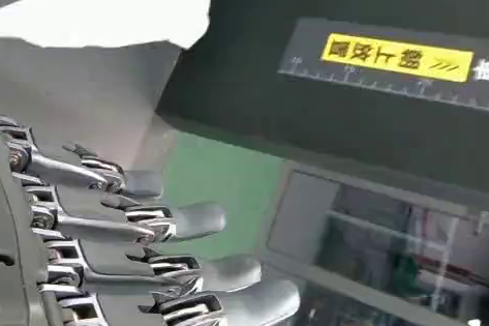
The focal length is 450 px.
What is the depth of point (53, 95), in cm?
26.9
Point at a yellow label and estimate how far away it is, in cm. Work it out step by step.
Pixel: (420, 60)
Endpoints: (325, 47), (470, 67)
Apparent size = √((470 − 325)² + (67 − 47)²) = 146 px
Real size ≈ 9.1 cm
Distance = focal length × real size / apparent size = 450 × 9.1 / 146 = 28.0 cm
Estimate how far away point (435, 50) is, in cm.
28.6
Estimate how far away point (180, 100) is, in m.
0.352
